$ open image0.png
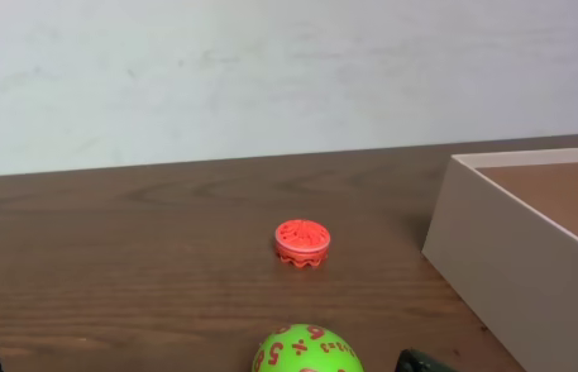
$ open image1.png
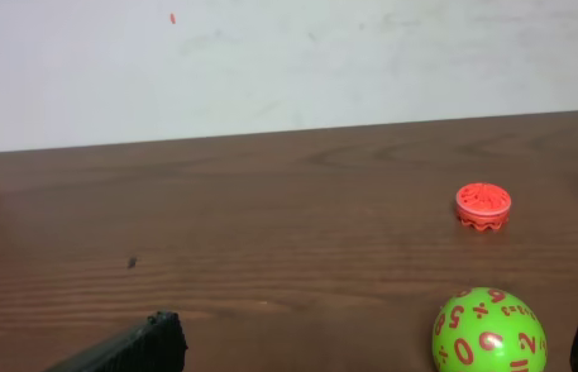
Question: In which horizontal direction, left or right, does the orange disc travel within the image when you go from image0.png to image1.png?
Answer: right

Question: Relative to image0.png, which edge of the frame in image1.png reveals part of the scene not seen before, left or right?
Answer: left

